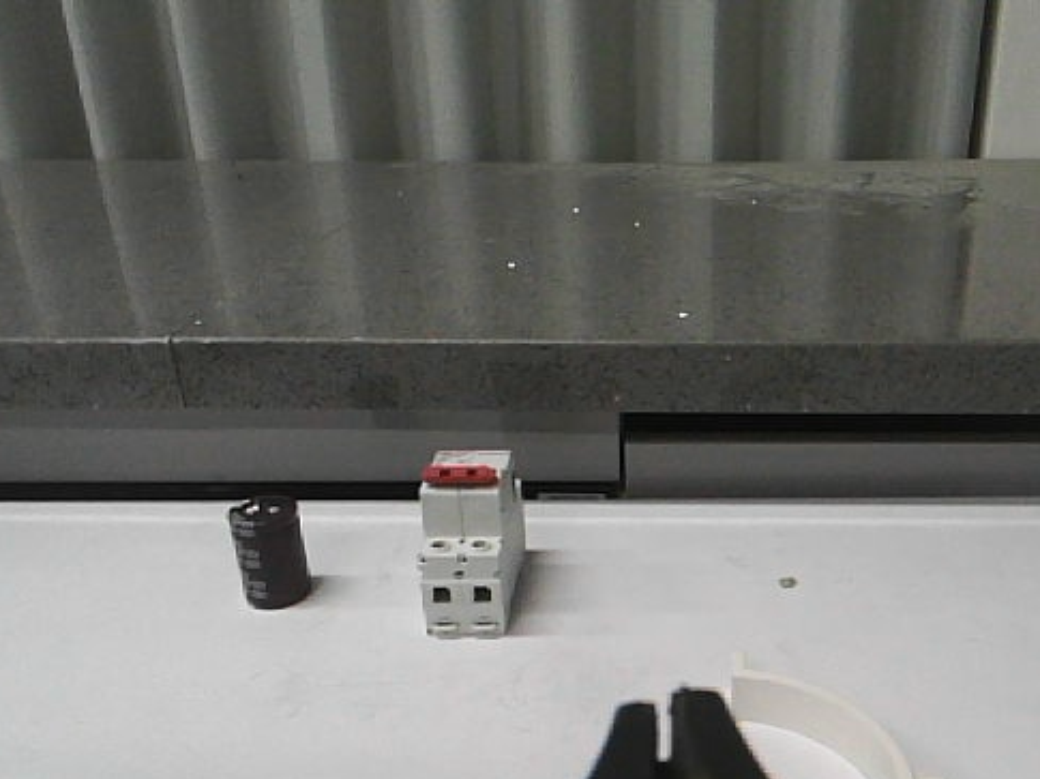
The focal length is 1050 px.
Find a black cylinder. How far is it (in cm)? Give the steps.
Location: (264, 524)
Opposite edges: (260, 499), (281, 606)
Span in the image = sqrt((281 - 260)^2 + (606 - 499)^2) = 109 px
Real span: about 5.1 cm
Depth = focal length * real span / span in the image = 1050 * 5.1 / 109 = 49.1 cm
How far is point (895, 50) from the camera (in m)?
1.05
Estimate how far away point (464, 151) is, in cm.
107.3
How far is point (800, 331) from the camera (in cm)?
54.7
